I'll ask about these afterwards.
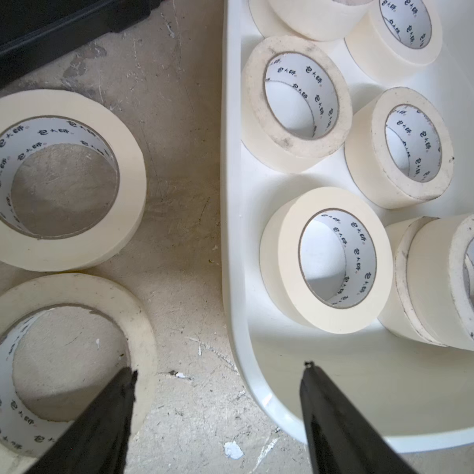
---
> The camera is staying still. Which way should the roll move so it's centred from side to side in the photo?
Left.
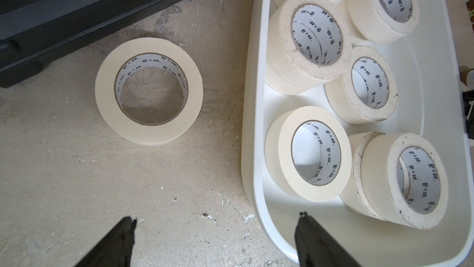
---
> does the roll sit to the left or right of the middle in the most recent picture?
Left.
